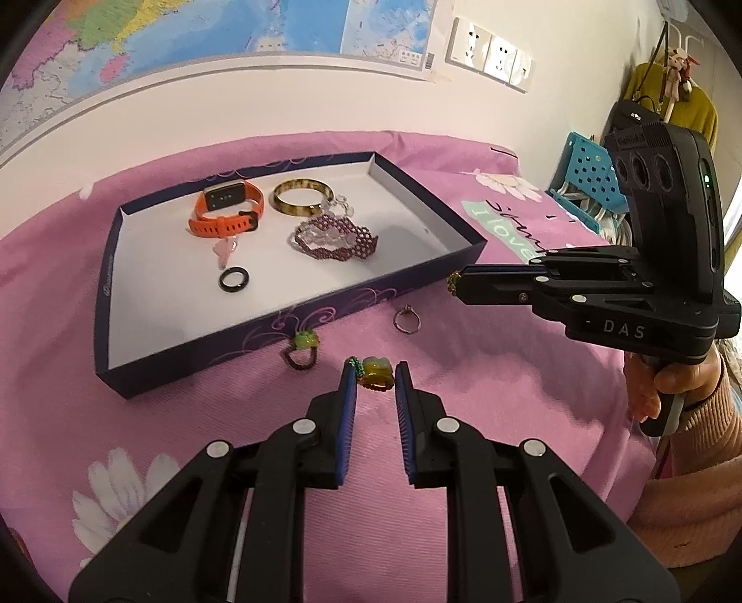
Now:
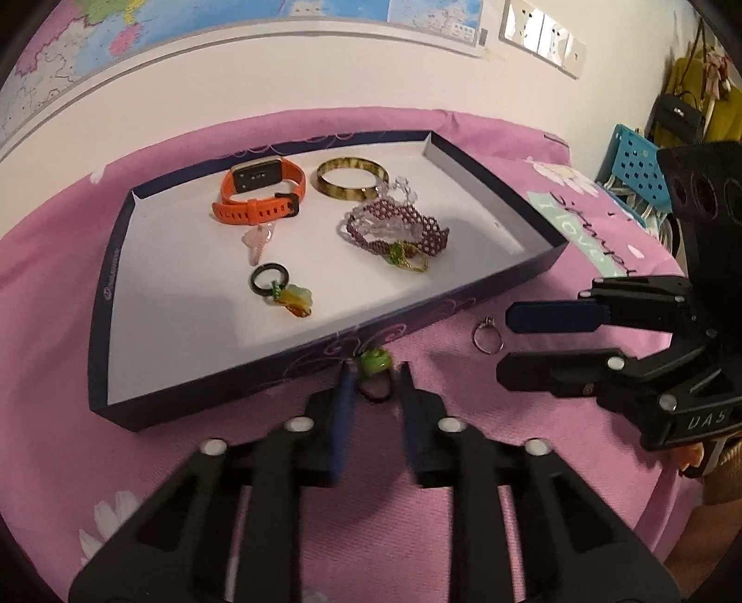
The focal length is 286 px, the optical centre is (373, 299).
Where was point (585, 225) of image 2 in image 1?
[519, 228]
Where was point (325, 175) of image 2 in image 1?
[280, 195]
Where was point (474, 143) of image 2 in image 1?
[418, 159]
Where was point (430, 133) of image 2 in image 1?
[374, 154]
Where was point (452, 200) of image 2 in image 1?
[389, 211]
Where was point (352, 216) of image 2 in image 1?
[299, 229]
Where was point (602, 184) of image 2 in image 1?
[555, 191]
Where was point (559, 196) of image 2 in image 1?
[495, 203]
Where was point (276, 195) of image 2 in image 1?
[240, 213]
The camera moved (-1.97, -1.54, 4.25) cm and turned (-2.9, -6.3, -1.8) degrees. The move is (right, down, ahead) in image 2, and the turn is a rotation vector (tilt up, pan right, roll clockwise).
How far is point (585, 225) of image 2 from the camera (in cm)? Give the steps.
In image 1: (519, 228)
Lens distortion: too large to triangulate
Depth by eye ~ 25.7 cm
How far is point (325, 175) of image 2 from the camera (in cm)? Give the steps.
In image 1: (280, 195)
Lens distortion: too large to triangulate
Depth by eye ~ 22.6 cm
